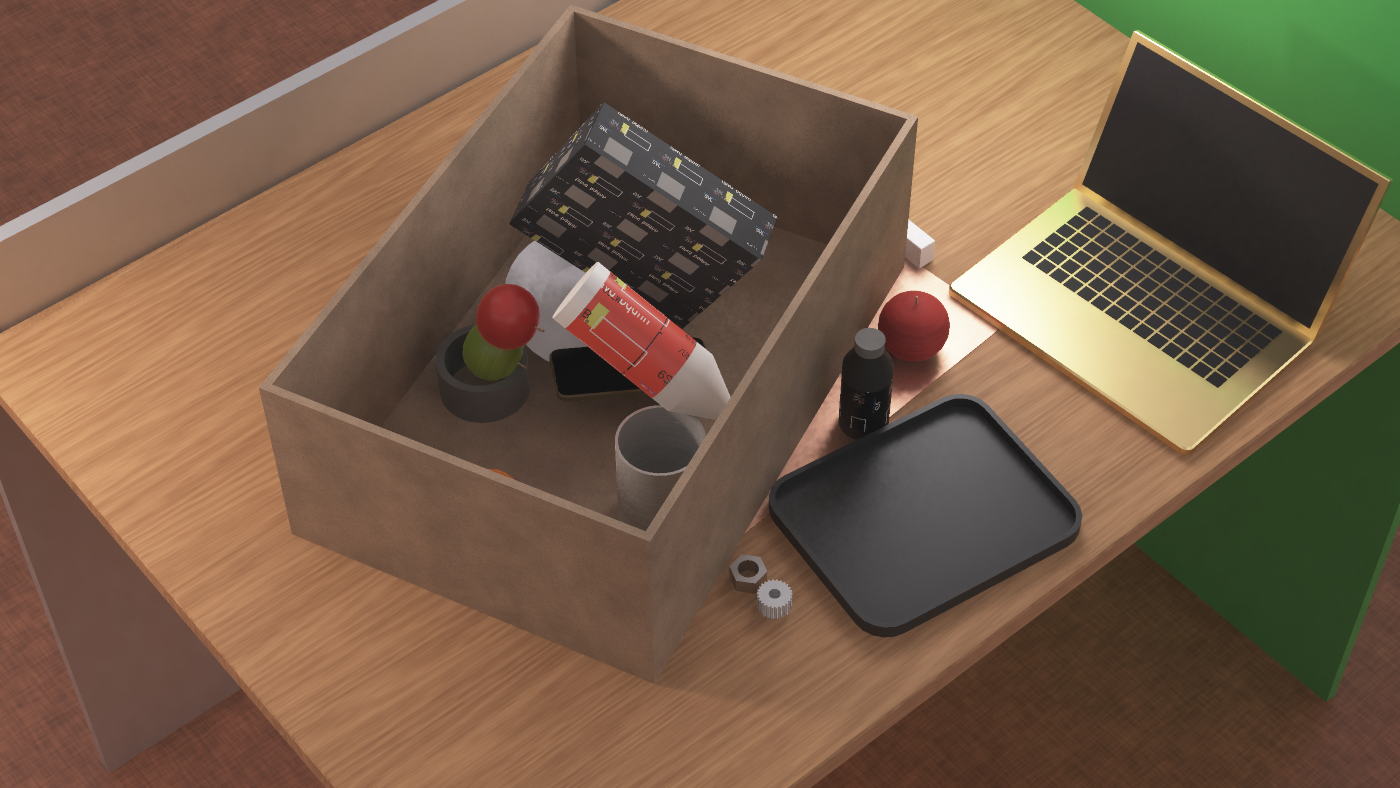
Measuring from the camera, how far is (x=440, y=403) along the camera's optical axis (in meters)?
2.370

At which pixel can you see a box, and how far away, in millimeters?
(644, 216), 2269 millimeters

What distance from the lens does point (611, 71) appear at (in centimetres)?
247.9

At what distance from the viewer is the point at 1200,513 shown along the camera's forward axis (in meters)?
3.128

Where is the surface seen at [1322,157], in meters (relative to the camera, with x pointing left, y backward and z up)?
(-0.634, -2.343, 0.241)

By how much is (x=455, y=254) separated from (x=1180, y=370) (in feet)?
2.493

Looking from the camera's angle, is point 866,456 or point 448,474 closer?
point 448,474

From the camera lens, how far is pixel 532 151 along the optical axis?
2.466 metres

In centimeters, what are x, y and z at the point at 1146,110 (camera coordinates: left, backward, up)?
(-47.9, -246.8, 30.4)

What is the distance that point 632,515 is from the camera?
2.225 metres

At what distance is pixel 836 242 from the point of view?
2216mm

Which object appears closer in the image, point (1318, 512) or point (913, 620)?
point (913, 620)

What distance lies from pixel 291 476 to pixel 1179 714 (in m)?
1.432

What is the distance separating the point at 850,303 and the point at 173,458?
2.309ft

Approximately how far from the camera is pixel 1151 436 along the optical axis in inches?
92.29

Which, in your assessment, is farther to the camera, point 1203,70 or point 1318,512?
point 1318,512

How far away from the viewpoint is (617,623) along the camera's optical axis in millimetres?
2102

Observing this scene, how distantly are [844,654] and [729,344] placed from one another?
1.324 feet
